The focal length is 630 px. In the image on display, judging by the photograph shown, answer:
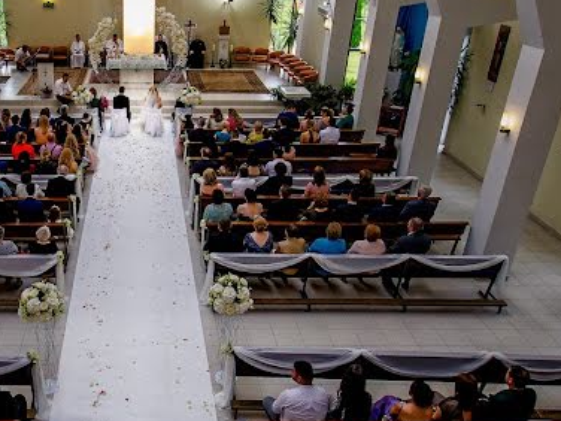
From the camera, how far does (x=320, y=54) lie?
861 inches

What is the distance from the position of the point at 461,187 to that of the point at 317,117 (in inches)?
138

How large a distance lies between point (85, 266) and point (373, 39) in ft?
28.6

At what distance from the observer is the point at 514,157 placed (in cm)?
983

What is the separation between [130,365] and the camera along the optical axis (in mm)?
7275

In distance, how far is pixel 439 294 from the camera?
9.92 m

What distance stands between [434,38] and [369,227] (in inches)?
173

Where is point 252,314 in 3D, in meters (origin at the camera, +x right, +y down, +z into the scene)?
(-0.42, 1.42, 8.74)

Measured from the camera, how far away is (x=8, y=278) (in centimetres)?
850

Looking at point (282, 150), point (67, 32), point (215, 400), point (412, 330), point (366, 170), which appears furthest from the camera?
point (67, 32)

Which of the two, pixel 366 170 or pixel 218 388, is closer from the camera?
pixel 218 388

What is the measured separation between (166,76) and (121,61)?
86.8 inches

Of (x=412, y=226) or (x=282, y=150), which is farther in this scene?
(x=282, y=150)

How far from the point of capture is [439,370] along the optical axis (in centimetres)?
741

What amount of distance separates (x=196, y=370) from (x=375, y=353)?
6.54 feet

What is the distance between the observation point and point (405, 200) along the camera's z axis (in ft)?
37.3

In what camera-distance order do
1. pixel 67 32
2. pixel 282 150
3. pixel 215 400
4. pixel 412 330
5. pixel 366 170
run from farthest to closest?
1. pixel 67 32
2. pixel 282 150
3. pixel 366 170
4. pixel 412 330
5. pixel 215 400

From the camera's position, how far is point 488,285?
10050mm

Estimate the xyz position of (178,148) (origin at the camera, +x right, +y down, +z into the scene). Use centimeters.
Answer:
(-232, -138, 1400)

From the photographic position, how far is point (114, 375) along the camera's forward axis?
23.2 feet

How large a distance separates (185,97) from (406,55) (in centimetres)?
720

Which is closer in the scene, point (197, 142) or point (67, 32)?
point (197, 142)

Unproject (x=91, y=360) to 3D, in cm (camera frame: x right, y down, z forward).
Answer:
(-225, 180, 724)
